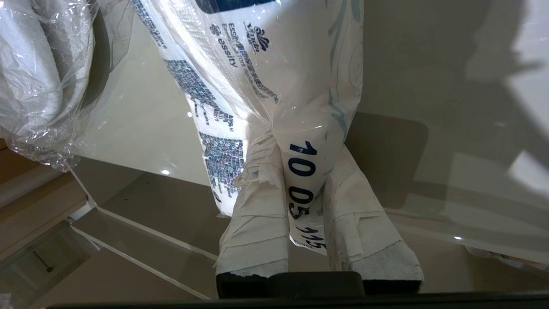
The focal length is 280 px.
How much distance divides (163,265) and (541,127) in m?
0.535

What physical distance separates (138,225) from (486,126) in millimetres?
591

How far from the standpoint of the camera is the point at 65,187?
183.0 cm

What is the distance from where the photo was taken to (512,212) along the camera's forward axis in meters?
0.314

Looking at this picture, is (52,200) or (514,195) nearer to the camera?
(514,195)

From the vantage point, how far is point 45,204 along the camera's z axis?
1.767 metres

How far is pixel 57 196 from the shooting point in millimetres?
1820

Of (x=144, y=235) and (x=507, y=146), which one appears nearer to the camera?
(x=507, y=146)

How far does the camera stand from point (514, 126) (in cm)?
26.4

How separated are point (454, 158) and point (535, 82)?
103 millimetres

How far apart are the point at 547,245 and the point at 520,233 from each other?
2.7cm

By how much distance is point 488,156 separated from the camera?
293 mm

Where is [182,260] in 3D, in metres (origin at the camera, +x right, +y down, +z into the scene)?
(-0.155, 0.178, 0.469)

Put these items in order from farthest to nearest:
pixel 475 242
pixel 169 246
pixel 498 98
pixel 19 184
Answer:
pixel 19 184 → pixel 169 246 → pixel 475 242 → pixel 498 98

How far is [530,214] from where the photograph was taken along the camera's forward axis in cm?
30.6

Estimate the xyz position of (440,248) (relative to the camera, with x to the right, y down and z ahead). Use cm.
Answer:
(23.7, 13.2, 38.9)

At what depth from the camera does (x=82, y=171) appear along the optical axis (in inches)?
23.97
